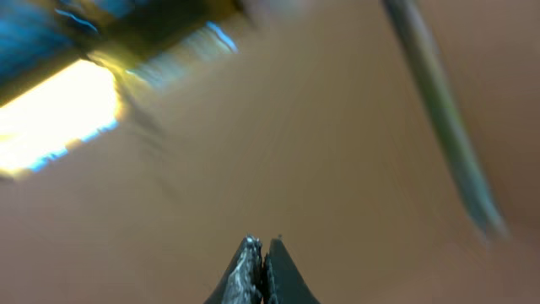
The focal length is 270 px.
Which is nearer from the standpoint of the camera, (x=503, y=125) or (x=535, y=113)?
(x=535, y=113)

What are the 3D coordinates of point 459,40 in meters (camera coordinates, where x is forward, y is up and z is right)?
(0.540, 0.220, 0.383)

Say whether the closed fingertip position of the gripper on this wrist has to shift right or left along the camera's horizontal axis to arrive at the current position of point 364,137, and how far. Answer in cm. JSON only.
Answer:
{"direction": "right", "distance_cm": 22.7}

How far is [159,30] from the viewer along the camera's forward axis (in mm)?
2049

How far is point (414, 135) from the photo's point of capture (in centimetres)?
65.2

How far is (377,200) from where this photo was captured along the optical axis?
0.657 m

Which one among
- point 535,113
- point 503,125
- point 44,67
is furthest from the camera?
point 44,67

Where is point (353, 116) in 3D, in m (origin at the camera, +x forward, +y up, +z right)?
(0.637, 0.078, 0.201)

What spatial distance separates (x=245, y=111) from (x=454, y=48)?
450 millimetres

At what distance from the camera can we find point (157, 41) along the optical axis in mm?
2058

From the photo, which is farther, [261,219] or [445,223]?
[445,223]

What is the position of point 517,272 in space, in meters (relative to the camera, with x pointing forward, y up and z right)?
(0.636, -0.285, 0.586)

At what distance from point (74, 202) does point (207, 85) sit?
381 millimetres

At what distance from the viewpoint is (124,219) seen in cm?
59.7

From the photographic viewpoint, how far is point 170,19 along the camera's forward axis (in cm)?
204.1

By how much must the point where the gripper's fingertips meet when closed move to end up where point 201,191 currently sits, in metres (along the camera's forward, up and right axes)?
(0.519, -0.056, -0.149)

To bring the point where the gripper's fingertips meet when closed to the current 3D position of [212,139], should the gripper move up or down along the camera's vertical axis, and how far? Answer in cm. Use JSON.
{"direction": "up", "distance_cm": 5.9}

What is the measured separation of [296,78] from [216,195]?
1.048 feet

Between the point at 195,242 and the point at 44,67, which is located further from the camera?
the point at 44,67

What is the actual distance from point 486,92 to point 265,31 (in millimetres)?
473

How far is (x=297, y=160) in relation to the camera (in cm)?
63.2

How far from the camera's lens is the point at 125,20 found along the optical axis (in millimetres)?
2019

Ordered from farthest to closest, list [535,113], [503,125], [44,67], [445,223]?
[44,67] > [445,223] > [503,125] > [535,113]

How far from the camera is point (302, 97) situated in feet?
2.033

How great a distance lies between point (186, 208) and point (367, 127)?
456 millimetres

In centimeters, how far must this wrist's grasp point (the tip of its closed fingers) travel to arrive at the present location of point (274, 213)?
54.9

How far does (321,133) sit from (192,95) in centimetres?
29.9
